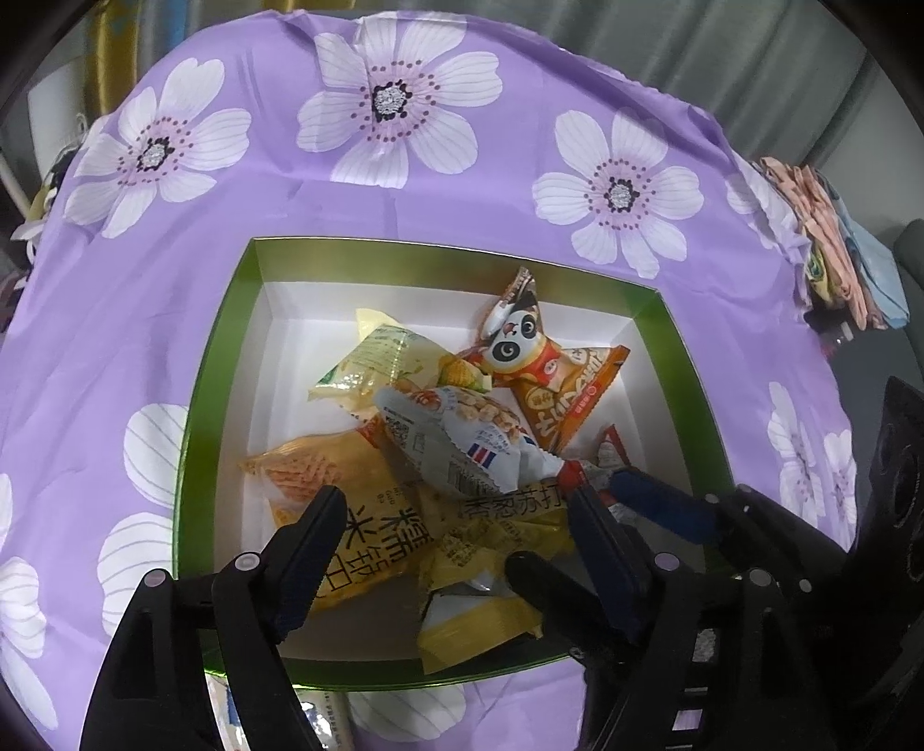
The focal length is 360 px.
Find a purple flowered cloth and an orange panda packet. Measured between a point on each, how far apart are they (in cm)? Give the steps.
Purple flowered cloth: at (425, 129), depth ≈ 30.6 cm
Orange panda packet: at (556, 384), depth ≈ 19.5 cm
Offset across the image ≈ 29.6 cm
Depth offset = 30.6 - 19.5 = 11.1 cm
Total distance = sqrt(offset across the image^2 + depth offset^2) = sqrt(29.6^2 + 11.1^2) = 31.6 cm
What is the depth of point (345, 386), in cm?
17.8
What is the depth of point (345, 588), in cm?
12.8
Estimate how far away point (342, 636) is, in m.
0.135
